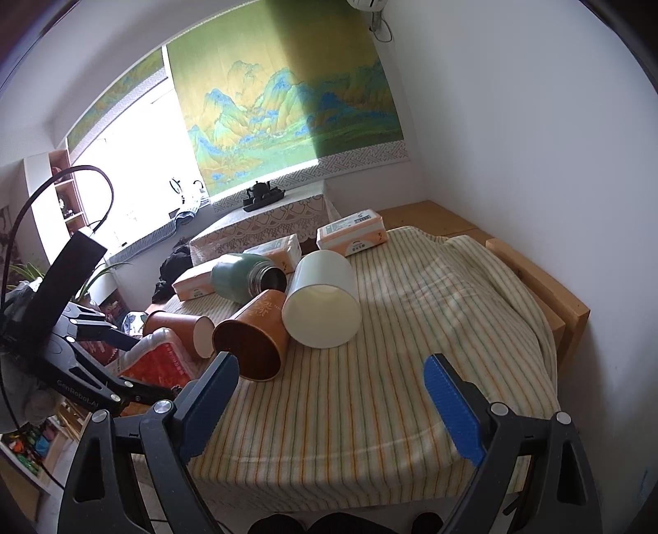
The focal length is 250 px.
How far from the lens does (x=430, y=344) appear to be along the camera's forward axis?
211 millimetres

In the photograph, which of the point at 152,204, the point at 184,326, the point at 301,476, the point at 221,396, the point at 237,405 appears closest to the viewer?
the point at 221,396

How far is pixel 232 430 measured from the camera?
18.7cm

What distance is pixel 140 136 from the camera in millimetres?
1867

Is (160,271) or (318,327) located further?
(160,271)

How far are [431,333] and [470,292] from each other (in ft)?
0.242

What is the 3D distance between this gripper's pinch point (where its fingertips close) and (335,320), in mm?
107

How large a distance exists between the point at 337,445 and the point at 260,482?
0.219ft

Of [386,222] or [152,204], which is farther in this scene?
[152,204]

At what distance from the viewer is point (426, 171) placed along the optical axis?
1.572 meters

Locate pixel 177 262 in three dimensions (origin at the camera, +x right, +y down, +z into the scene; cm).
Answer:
(-93.3, -13.5, 134.7)

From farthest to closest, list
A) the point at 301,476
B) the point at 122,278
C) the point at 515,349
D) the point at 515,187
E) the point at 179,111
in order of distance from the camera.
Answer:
the point at 122,278 → the point at 179,111 → the point at 515,187 → the point at 515,349 → the point at 301,476

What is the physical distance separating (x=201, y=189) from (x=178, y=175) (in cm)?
33.8

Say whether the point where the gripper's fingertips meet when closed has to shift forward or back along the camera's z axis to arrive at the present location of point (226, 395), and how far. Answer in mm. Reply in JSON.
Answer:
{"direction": "back", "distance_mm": 34}

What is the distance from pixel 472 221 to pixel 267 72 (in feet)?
5.377

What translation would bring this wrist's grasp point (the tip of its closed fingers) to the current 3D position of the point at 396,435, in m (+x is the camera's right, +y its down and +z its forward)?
(0.046, 0.071, 0.023)

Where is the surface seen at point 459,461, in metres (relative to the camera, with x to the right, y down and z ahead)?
(0.084, 0.116, 0.119)

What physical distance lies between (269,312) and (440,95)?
54.40 inches

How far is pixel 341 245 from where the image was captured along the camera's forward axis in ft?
1.376

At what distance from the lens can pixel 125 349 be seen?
201 mm

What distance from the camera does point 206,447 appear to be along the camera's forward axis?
17.2cm

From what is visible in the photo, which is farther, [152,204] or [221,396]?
[152,204]

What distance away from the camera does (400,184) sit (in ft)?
5.556

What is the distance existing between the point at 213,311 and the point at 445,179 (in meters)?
1.470

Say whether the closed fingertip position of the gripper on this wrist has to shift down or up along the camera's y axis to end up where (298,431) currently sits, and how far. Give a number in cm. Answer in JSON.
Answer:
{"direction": "down", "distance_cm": 8.0}

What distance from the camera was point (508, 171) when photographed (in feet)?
2.370

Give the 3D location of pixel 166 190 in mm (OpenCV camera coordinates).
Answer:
(-1807, -1039, 2232)
